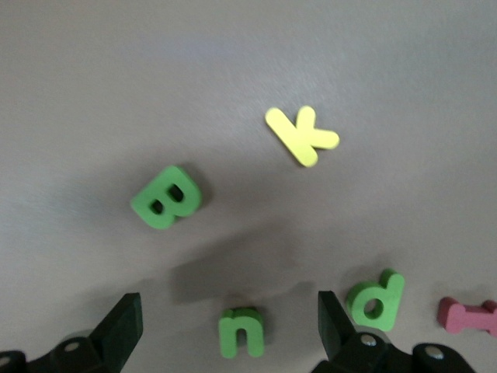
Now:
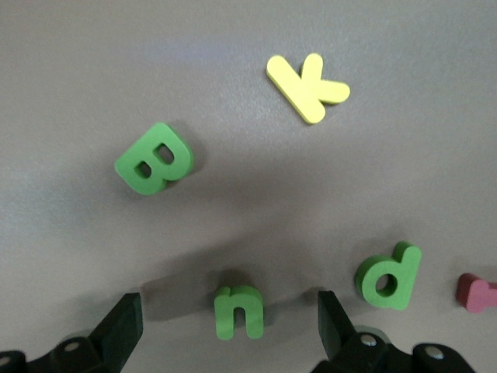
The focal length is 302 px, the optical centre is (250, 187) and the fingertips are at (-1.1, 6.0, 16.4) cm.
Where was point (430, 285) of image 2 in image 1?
[413, 308]
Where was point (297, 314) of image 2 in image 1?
[294, 334]
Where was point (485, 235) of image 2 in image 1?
[462, 262]
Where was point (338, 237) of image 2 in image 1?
[330, 265]
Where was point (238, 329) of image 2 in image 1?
[240, 348]
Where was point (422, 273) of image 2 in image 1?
[406, 297]
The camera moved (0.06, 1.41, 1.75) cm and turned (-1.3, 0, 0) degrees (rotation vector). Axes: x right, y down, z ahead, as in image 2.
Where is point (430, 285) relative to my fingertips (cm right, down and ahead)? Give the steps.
Match in image 1: (413, 308)
Lens distortion: small
With the camera's turn undone = (413, 308) rotated by (1.3, 0, 0) degrees = (412, 300)
Parallax in x = 412 − 430 = -18 px
Pixels from centre = 412 − 250 = 162 px
Depth = (focal length × move right − pixels from centre × move ahead) / parallax = (302 × 0.06 − 162 × 1.75) / (-18) = (18.12 − 283.5) / (-18) = -265.38 / (-18) = 14.7 cm
Right of the camera ≈ 8.9 cm
Down from the camera ≈ 4.9 cm
From the fingertips = (right, down, depth) − fingertips = (8.9, 4.9, 14.7) − (-1.1, 6.0, 16.4) = (10.0, -1.1, -1.7) cm
Between the fingers? no
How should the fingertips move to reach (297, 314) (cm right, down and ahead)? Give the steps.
Match in image 1: (294, 334)
Lens distortion: small
With the camera's turn undone = (294, 334) rotated by (1.3, 0, 0) degrees = (294, 326)
Parallax in y = 326 − 314 = 12 px
Pixels from centre = 326 − 187 = 139 px
Depth = (focal length × move down − pixels from centre × move ahead) / parallax = (302 × 1.41 − 139 × 1.75) / 12 = (425.82 − 243.25) / 12 = 182.57 / 12 = 15.2 cm
Right of the camera = (x − centre x) × depth / focal length = (297 − 250) × 15.2 / 302 = 2.4 cm
Down from the camera = (y − centre y) × depth / focal length = (314 − 187) × 15.2 / 302 = 6.4 cm
From the fingertips = (right, down, depth) − fingertips = (2.4, 6.4, 15.2) − (-1.1, 6.0, 16.4) = (3.5, 0.4, -1.2) cm
Between the fingers? maybe
